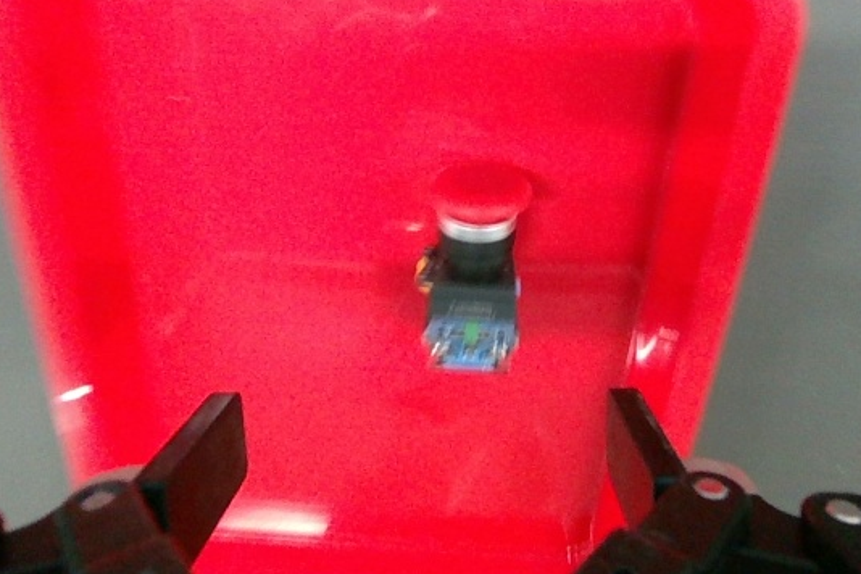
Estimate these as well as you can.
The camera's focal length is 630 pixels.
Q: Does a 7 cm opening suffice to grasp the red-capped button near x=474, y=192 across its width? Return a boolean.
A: True
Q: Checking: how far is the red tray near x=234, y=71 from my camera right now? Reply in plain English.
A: The red tray near x=234, y=71 is at a depth of 22.9 cm.
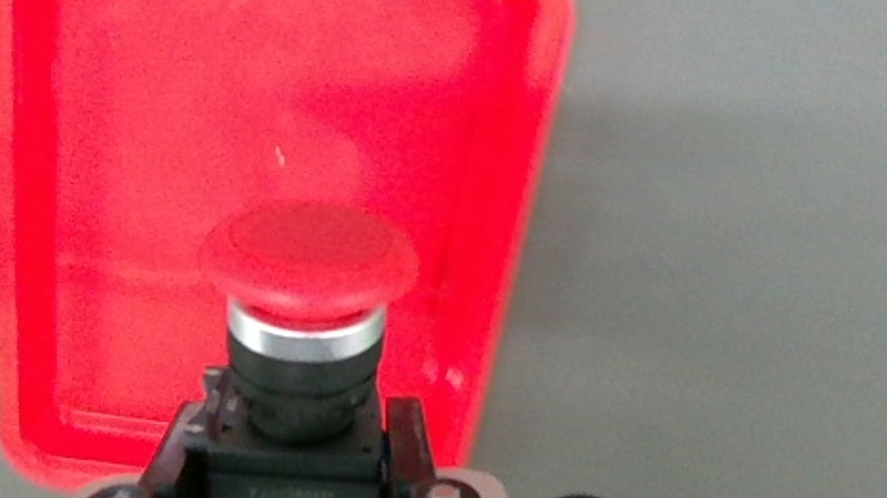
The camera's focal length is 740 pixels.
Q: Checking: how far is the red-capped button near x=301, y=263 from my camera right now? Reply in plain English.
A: The red-capped button near x=301, y=263 is at a depth of 13.2 cm.
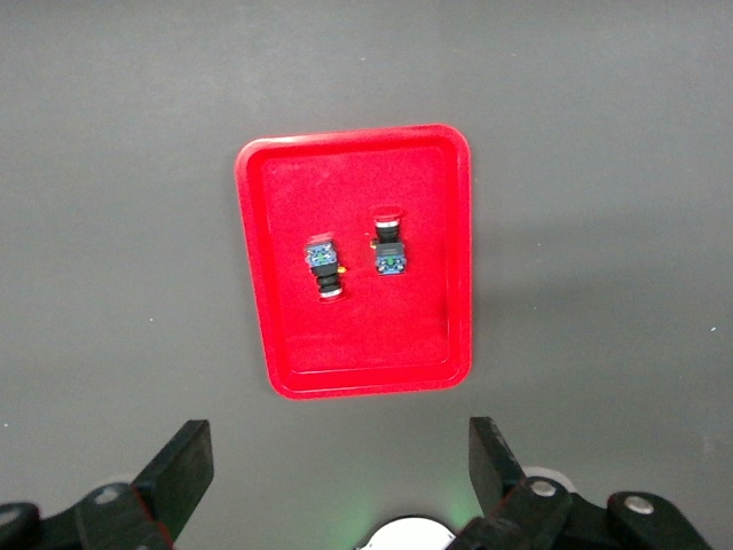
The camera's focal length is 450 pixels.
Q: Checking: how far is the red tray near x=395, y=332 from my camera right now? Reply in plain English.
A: The red tray near x=395, y=332 is at a depth of 59.2 cm.
